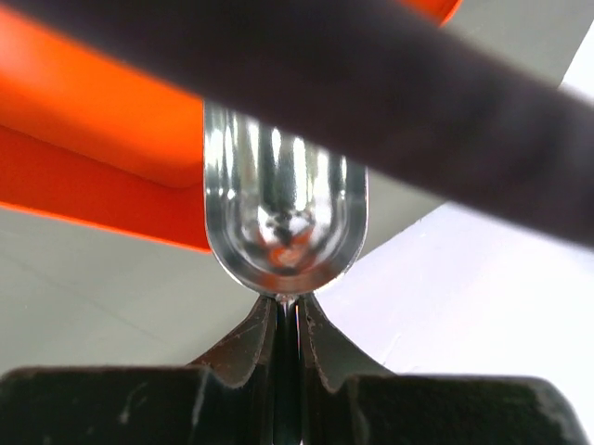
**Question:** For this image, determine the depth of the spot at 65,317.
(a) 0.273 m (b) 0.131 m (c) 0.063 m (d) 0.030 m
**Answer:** a

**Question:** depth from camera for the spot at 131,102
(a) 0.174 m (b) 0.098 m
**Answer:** a

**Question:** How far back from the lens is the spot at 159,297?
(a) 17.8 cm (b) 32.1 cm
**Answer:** b

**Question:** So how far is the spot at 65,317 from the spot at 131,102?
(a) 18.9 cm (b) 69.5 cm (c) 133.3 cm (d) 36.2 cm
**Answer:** a

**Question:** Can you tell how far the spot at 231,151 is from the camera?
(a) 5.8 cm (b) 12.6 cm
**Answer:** b

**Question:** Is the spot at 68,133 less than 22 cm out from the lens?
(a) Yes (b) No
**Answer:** a

